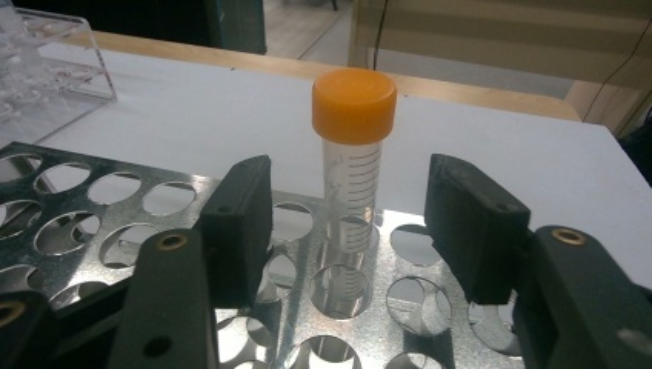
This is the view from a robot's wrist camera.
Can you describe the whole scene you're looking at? I see a clear tube with an orange cap standing in a shiny metal rack full of holes, with my black gripper fingers on either side of it. The rack is on a white tabletop, and there is a clear plastic object at the left. Behind the table, part of the room's floor and some pale furniture or panels are visible.
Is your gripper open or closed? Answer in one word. Open
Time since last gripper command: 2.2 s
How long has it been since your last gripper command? It has been 2.2 s since my last gripper command.
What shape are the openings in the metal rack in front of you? The openings in the metal rack are round.
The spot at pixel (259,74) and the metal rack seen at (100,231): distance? 30.6 cm
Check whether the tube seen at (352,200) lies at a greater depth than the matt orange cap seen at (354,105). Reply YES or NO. YES
